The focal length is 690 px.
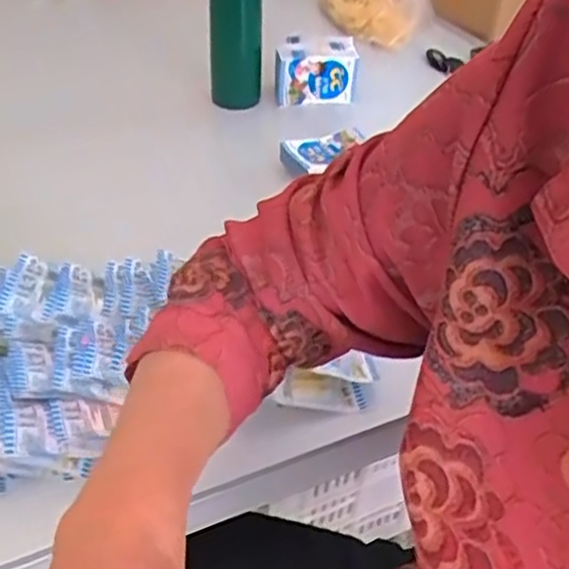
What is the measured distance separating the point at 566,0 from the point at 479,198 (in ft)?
0.25

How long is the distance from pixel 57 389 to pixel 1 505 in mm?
84

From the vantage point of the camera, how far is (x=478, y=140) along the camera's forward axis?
0.834ft

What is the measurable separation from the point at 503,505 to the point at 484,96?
15.9cm

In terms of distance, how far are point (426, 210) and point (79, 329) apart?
0.34m

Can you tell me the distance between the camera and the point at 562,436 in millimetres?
260

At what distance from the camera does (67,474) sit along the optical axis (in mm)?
480

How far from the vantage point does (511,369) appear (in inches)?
10.59

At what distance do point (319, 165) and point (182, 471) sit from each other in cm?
55.1

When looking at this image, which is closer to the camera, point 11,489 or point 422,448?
point 422,448

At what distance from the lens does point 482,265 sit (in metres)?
0.26

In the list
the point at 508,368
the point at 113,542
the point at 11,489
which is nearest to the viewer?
the point at 113,542

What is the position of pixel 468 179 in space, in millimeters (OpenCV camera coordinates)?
(69, -40, 257)

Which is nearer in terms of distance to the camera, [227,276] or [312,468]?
[227,276]

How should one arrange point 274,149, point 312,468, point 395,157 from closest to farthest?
point 395,157 → point 312,468 → point 274,149

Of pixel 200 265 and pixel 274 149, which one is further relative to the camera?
pixel 274 149

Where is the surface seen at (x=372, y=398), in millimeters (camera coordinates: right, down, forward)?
(68, 88, 534)

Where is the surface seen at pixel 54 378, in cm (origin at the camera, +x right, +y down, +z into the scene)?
(-16.3, 6.6, 48.9)

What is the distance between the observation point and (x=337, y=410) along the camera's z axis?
0.53m

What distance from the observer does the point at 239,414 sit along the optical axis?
373 millimetres

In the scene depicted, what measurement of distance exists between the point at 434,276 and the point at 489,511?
0.10 metres

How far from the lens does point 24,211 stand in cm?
126.1

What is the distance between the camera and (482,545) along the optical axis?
28.0cm
